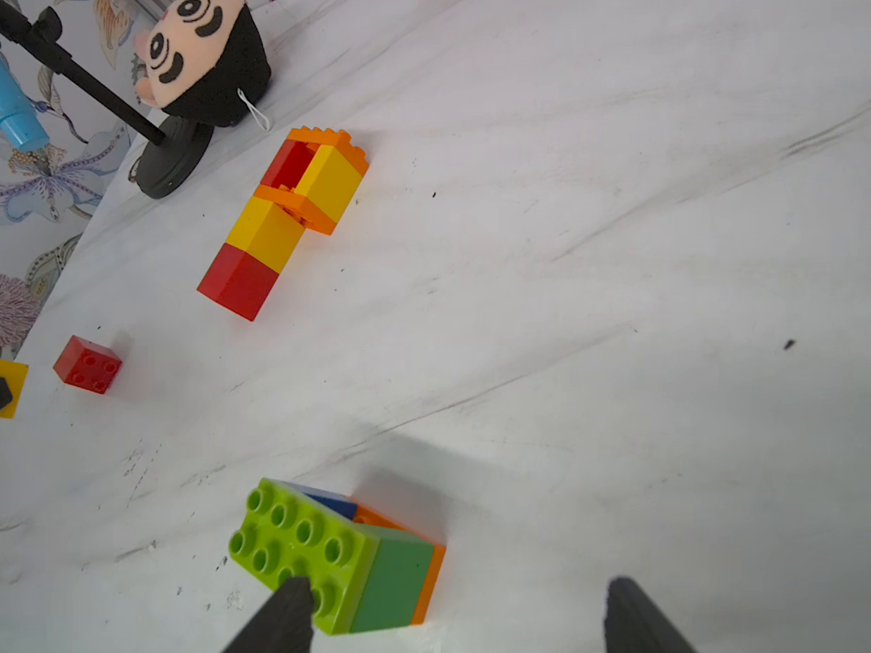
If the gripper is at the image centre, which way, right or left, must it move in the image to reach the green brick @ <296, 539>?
left
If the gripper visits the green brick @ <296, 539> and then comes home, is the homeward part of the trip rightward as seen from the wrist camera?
yes
